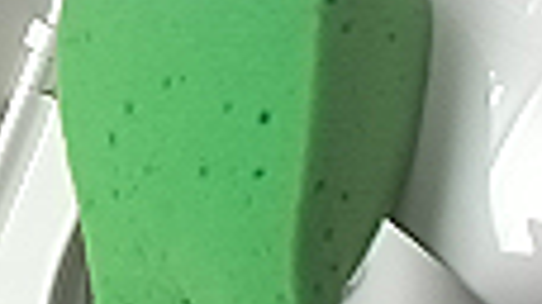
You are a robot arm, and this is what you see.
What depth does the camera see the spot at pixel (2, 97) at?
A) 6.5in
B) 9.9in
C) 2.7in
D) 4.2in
B)
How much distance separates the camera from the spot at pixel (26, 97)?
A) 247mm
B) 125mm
A)
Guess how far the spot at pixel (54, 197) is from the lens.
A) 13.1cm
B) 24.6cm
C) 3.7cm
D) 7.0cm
B)
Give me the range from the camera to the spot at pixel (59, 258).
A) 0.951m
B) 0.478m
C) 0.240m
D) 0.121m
C)
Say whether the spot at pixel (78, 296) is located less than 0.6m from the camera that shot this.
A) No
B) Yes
B)
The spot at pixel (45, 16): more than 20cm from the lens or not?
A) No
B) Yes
B)
